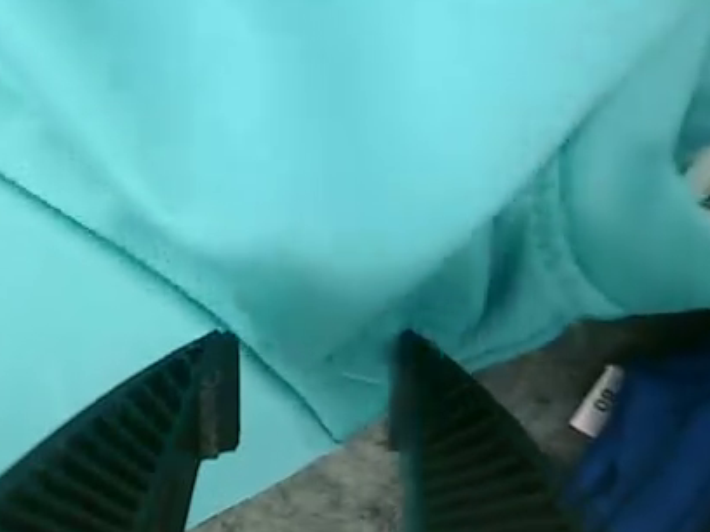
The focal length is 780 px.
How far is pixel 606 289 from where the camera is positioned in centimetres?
13.0

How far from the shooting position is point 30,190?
125mm

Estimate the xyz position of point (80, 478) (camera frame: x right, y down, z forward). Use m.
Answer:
(-0.033, 0.026, 0.093)

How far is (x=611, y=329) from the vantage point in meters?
0.148

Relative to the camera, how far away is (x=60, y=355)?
0.135m

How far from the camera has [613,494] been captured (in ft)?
0.433

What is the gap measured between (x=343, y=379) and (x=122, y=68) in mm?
65

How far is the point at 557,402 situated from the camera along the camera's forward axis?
154 mm

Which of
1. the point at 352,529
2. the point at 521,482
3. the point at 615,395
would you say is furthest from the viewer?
the point at 352,529

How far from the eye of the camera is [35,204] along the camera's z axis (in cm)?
12.5

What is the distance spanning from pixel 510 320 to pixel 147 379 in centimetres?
5.9

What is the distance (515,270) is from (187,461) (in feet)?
0.193

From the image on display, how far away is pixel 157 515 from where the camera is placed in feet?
0.307

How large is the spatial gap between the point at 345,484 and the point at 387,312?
0.153 feet

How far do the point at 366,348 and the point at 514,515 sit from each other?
0.155 ft

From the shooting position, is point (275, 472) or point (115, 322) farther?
point (275, 472)

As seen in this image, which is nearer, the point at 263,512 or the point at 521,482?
the point at 521,482

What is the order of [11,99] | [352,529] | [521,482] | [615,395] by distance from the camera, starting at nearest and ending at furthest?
1. [521,482]
2. [11,99]
3. [615,395]
4. [352,529]

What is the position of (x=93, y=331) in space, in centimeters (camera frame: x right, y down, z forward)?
(-4.5, 1.1, 13.3)

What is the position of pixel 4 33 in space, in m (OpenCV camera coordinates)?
(-0.052, -0.035, 0.113)

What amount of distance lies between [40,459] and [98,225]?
0.148 feet

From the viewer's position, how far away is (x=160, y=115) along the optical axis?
4.69 inches

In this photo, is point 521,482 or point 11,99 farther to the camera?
point 11,99
